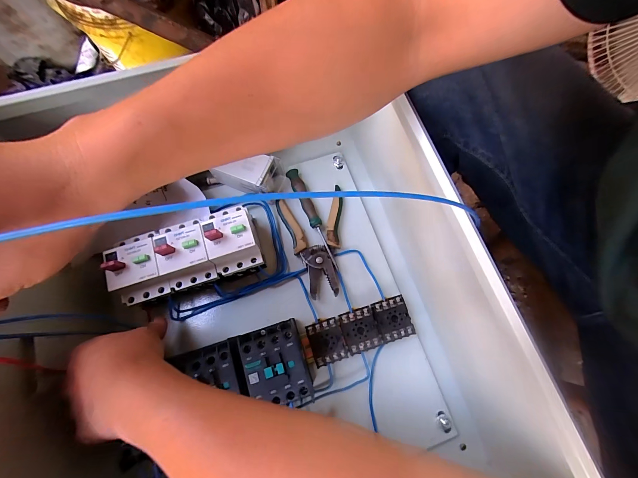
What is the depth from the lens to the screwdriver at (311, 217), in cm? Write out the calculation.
Edge pixels: (289, 170), (336, 267)
Actual span across the view: about 15.1 cm
Span in the image = sqrt((336 - 289)^2 + (267 - 170)^2) = 108 px
Focal length: about 290 px
Depth = focal length * actual span / span in the image = 290 * 15.1 / 108 = 40.5 cm
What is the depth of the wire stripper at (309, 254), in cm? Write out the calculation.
Edge pixels: (278, 199), (317, 299)
Actual span across the view: about 14.8 cm
Span in the image = sqrt((317 - 278)^2 + (299 - 199)^2) = 107 px
Depth = focal length * actual span / span in the image = 290 * 14.8 / 107 = 40.1 cm
